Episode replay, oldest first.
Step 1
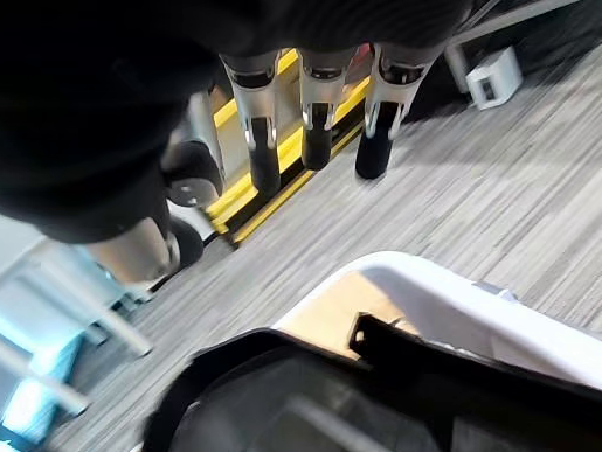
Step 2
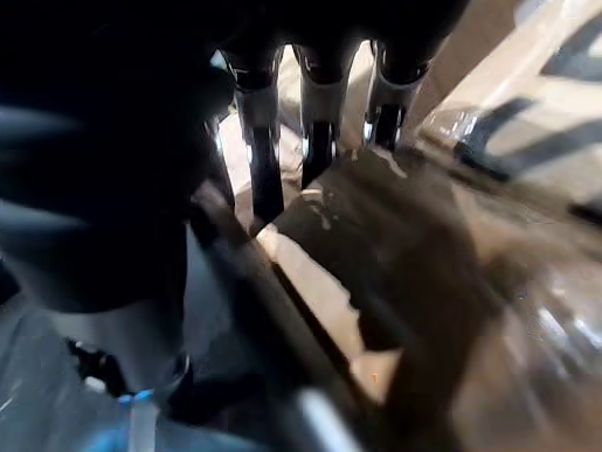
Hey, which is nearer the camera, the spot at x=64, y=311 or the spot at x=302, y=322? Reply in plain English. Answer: The spot at x=64, y=311 is nearer.
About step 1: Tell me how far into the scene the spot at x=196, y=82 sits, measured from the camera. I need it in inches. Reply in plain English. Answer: The spot at x=196, y=82 sits about 2.5 inches away.
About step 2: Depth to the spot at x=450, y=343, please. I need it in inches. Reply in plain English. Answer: Estimated at 4.4 inches.
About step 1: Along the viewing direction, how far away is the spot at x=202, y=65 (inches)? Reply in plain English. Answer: Looks like 2.4 inches.
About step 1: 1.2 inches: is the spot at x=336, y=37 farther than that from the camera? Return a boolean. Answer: True
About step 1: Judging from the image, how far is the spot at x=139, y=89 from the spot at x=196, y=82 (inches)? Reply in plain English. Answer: It comes to 0.4 inches.
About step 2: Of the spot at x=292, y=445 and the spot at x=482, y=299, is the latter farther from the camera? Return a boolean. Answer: True
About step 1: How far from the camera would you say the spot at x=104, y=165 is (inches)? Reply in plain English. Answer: 2.5 inches, roughly.
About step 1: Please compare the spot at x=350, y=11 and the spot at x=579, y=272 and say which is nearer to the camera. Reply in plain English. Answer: The spot at x=350, y=11 is closest.
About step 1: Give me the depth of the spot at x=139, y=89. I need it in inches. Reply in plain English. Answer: It's 2.2 inches away.
